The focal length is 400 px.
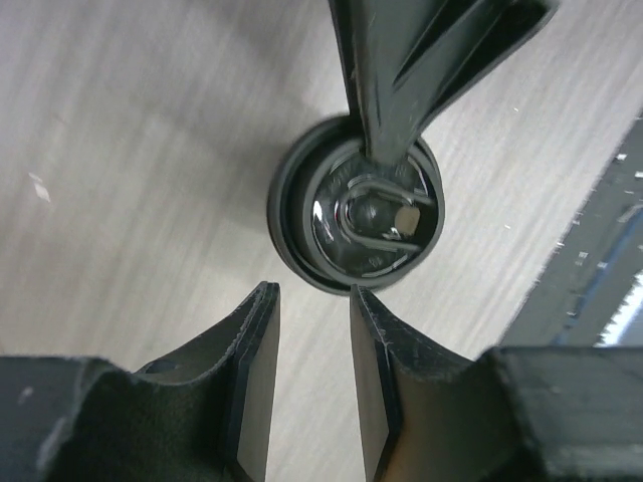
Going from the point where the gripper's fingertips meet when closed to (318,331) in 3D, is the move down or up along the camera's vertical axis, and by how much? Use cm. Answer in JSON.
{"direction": "down", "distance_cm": 5.2}

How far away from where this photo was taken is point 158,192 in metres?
0.259

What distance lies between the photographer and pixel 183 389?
44 millimetres

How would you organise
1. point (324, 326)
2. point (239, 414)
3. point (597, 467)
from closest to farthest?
point (597, 467), point (239, 414), point (324, 326)

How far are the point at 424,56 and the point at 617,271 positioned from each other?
348 millimetres

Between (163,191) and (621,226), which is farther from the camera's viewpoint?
(621,226)

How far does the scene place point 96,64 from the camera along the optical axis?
0.233 meters

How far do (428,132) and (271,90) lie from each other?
118 mm

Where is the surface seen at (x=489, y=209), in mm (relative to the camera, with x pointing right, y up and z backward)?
(137, 28, -321)

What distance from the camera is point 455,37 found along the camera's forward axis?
134 mm

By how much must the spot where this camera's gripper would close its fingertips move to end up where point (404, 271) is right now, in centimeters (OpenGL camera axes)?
(4.3, 0.5, -4.1)

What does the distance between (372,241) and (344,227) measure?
0.016m

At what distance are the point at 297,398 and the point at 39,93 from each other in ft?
0.911

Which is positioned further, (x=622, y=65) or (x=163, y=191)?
(x=622, y=65)

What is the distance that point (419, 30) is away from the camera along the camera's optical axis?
130mm

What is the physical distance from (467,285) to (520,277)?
0.053 meters

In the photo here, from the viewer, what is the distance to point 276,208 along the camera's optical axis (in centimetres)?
17.6

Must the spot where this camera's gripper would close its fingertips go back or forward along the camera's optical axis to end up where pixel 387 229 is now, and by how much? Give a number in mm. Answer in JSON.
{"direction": "forward", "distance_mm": 36}

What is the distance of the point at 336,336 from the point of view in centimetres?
31.8

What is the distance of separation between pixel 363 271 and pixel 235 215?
0.125 m

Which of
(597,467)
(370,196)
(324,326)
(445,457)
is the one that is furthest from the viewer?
(324,326)

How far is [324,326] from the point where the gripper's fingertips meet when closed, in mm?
171

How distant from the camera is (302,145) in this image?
0.173m

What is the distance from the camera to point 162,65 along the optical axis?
0.241 metres

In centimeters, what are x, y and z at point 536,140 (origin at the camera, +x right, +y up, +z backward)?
(17.2, 8.3, -31.5)

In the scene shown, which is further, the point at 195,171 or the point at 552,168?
the point at 552,168

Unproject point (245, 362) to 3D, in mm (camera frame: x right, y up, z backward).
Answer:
(-15, -24, -79)
